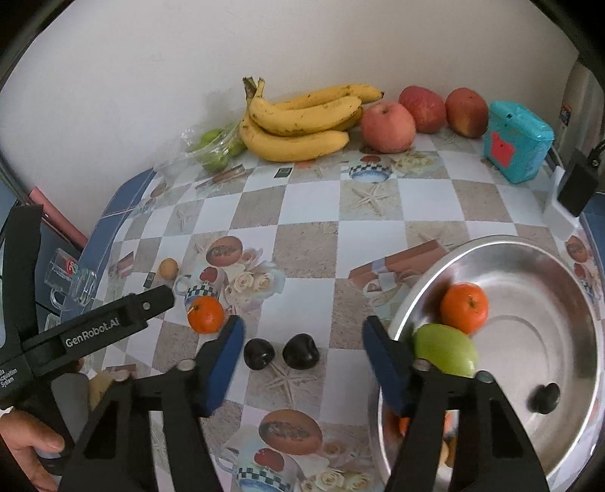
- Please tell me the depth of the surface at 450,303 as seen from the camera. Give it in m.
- 0.140 meters
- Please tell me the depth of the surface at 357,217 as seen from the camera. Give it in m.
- 0.230 meters
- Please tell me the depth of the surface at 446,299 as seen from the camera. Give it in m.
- 0.145 meters
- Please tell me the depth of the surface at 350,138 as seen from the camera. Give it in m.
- 0.308 meters
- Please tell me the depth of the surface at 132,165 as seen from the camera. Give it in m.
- 0.516 meters
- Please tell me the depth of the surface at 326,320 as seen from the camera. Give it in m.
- 0.191 meters
